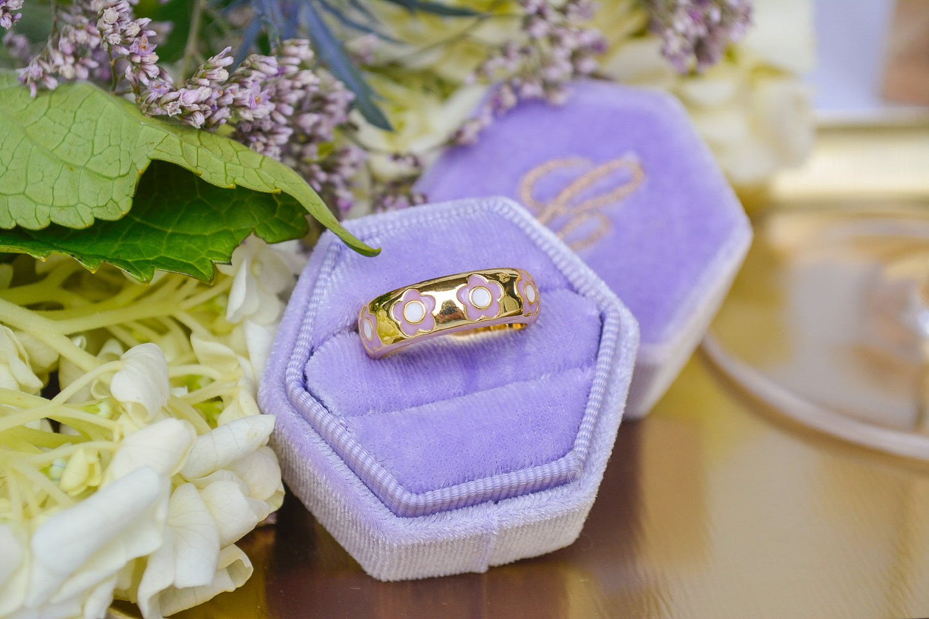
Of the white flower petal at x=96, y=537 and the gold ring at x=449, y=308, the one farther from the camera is the gold ring.
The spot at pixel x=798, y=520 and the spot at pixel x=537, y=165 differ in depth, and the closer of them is the spot at pixel x=798, y=520.
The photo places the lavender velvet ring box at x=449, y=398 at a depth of six inches.
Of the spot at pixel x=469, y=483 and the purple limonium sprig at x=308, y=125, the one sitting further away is the purple limonium sprig at x=308, y=125.
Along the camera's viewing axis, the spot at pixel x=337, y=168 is seven inches out.
